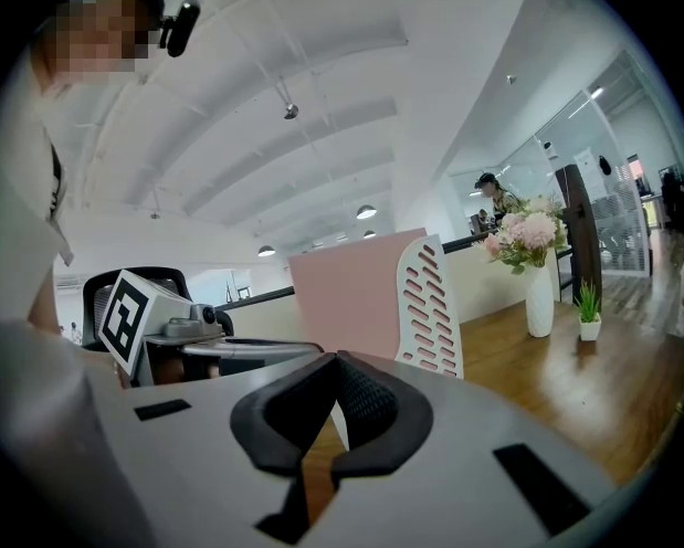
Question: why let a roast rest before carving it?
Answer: Resting lets the juices settle back into the meat so less runs out when you cut it.

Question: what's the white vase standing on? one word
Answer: Table

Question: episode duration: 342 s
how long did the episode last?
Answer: 342 seconds

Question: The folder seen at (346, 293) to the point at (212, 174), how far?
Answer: About 13.5 feet, straight-line.

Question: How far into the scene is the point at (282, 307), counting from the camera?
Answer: The point at (282, 307) sits about 2.2 feet away.

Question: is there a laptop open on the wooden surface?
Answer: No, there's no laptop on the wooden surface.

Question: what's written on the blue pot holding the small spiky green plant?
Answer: The pot with the small spiky plant is white, not blue, and no writing is visible on it.

